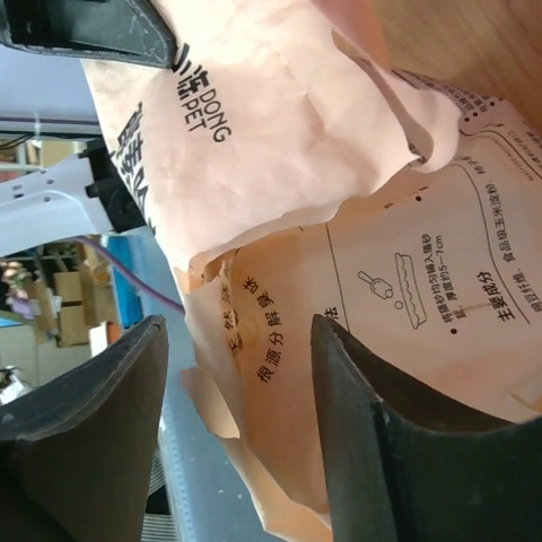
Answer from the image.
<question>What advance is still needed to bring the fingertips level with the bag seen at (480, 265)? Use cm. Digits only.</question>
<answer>1.6</answer>
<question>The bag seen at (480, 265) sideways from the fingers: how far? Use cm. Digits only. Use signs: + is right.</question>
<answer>+8.2</answer>
